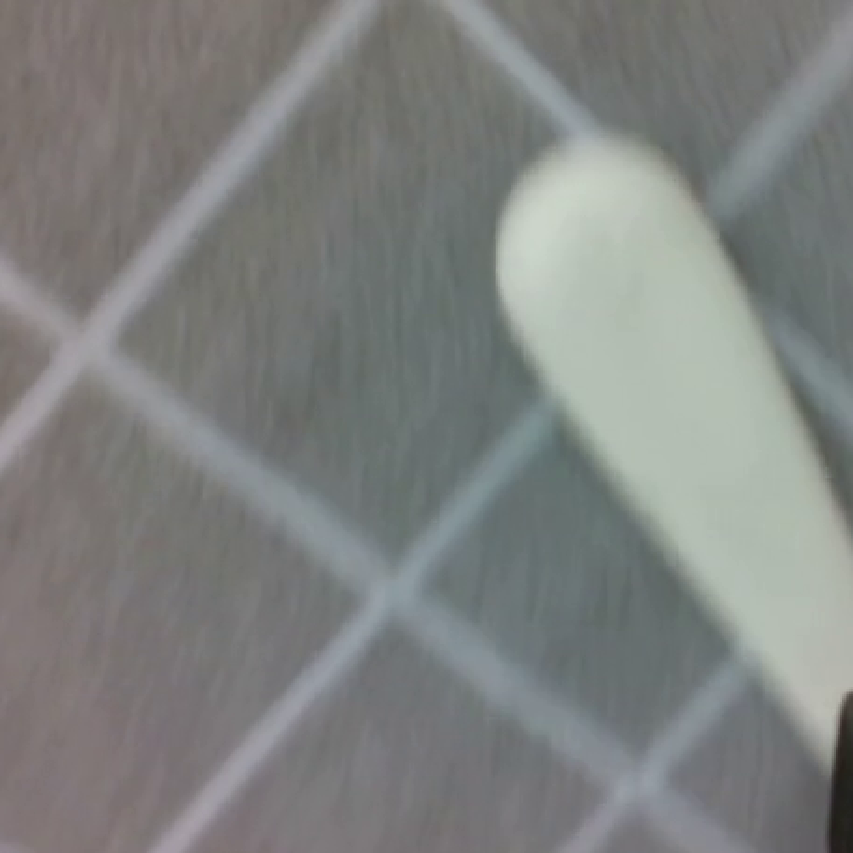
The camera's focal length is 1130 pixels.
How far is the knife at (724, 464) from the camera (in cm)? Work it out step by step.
Real span ~ 2.2 cm
Edges: (633, 512), (805, 423)
Apparent span = sqrt((805 - 633)**2 + (512 - 423)**2) = 194 px
Distance from the camera = focal length * real span / apparent span = 1130 * 2.2 / 194 = 12.8 cm
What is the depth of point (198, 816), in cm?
12.9
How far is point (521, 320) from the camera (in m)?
0.12
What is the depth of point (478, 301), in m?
0.12
